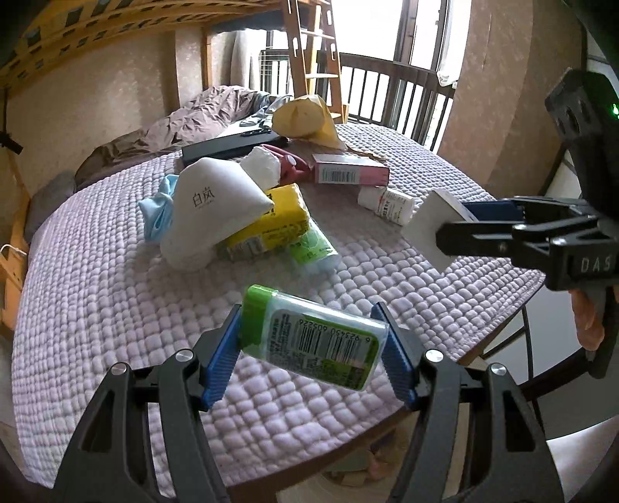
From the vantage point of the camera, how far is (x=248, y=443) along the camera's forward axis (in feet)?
0.325

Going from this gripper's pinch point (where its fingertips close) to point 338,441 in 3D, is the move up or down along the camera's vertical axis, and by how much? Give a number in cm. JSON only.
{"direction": "down", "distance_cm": 7.1}

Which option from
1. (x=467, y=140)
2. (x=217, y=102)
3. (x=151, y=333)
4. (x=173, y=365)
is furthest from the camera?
(x=217, y=102)

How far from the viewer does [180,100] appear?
5.573 feet

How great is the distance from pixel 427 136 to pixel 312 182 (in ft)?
5.385

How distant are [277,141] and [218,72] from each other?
240.5 centimetres

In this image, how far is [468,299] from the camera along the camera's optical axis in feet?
0.566

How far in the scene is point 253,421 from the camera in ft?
0.357

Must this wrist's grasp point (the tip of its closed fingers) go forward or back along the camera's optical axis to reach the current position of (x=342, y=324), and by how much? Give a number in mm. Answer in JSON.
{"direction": "back", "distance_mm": 41}

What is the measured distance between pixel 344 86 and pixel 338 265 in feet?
7.485

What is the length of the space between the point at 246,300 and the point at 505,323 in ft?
0.744

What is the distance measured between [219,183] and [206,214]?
2.6 cm

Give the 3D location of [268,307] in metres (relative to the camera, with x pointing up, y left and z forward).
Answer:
(-0.022, 0.016, 0.095)

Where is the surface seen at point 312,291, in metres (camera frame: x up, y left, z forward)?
(-0.027, -0.004, 0.172)

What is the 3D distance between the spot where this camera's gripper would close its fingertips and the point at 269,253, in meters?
0.078

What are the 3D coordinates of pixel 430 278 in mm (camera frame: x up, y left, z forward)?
(-22, -106, 185)

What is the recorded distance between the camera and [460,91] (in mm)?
825

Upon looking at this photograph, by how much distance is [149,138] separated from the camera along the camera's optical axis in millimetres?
1237

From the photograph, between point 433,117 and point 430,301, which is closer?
point 430,301

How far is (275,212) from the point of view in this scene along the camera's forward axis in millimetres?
176

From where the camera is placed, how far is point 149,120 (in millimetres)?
1651

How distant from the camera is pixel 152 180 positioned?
0.885 ft

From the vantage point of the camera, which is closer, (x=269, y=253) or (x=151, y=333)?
(x=151, y=333)

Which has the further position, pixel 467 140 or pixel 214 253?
pixel 467 140

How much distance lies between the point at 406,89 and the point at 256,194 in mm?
1975

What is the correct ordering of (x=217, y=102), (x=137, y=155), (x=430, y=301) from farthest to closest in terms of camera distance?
(x=217, y=102) → (x=137, y=155) → (x=430, y=301)

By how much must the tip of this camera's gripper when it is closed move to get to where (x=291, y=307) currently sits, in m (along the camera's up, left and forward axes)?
(0.013, 0.006, -0.036)
